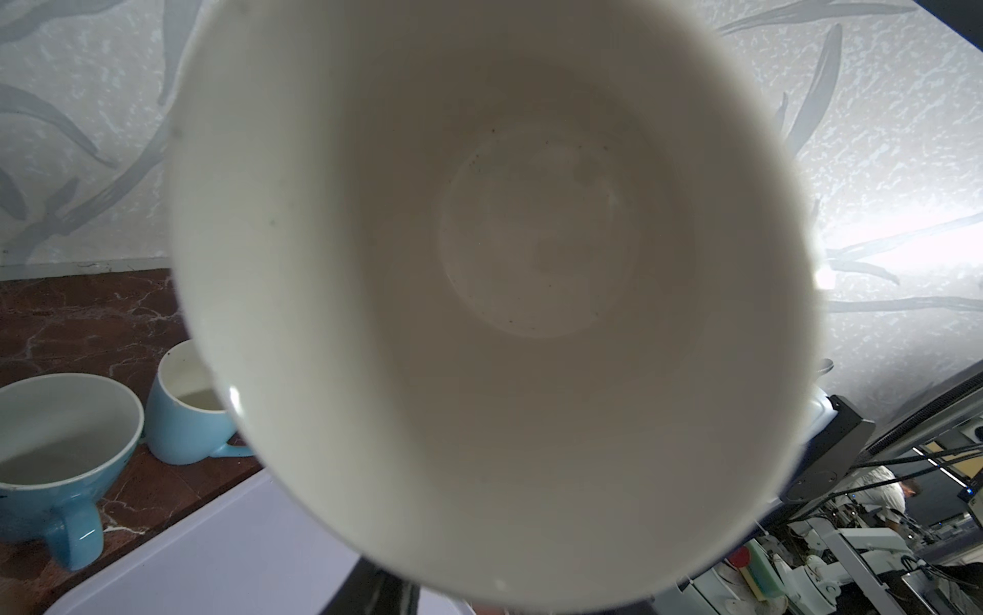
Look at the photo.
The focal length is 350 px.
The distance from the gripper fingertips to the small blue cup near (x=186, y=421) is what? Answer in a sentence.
I'd put it at 0.338 m.

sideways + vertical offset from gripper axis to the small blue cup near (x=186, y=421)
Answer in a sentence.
Go 0.262 m left and 0.131 m down.

